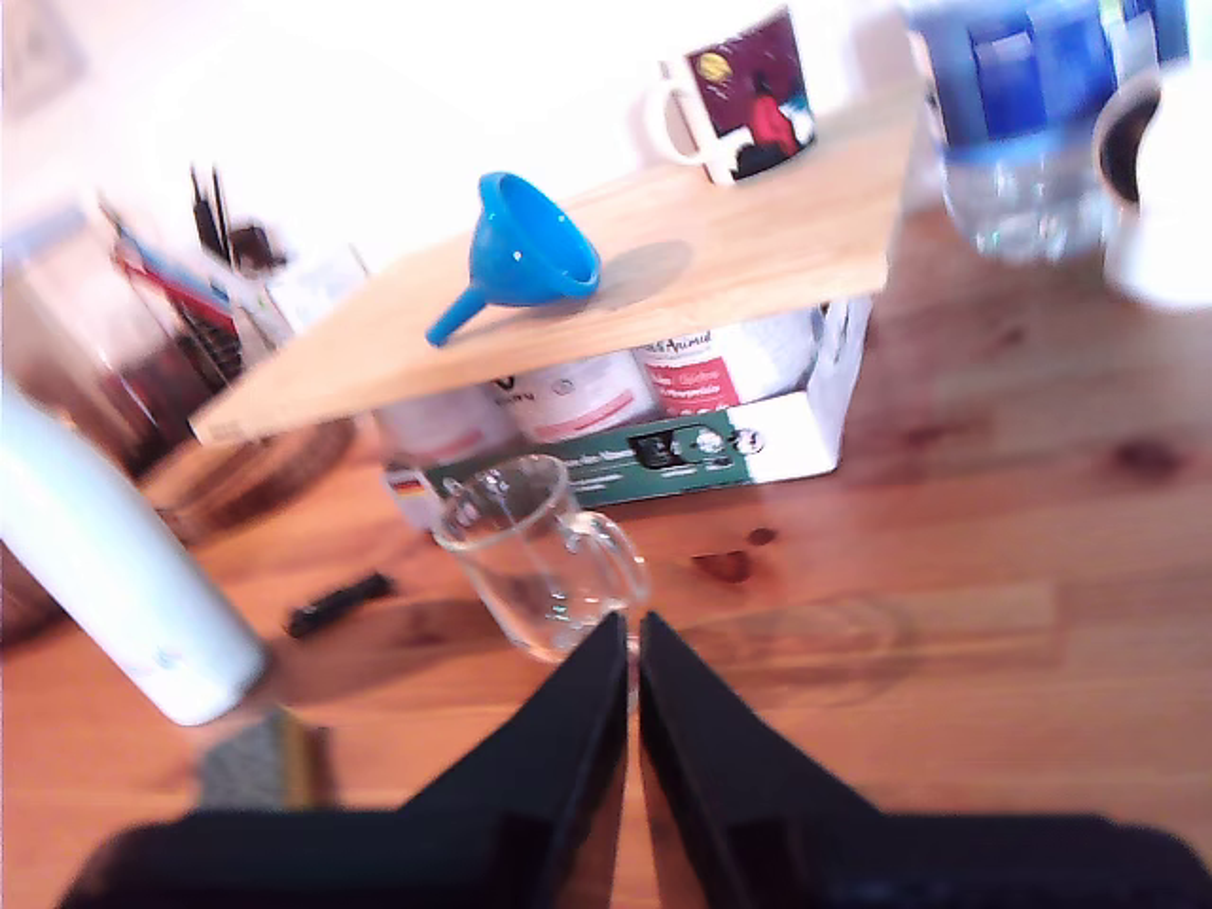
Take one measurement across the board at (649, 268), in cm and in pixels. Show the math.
Physical size ≈ 45.6 cm
Opposite edges: (194, 426), (901, 182)
Size in pixels = √((901 − 194)² + (426 − 182)²) = 748 px
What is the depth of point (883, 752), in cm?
32.7
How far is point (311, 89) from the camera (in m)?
0.867
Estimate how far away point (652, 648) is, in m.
0.118
